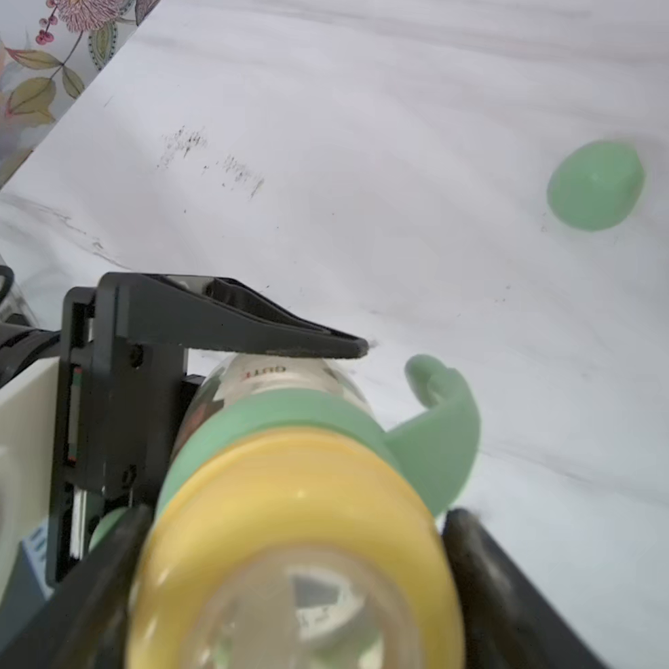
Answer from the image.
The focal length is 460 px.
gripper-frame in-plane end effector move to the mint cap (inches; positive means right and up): (+8, +0)
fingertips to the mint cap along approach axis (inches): 10
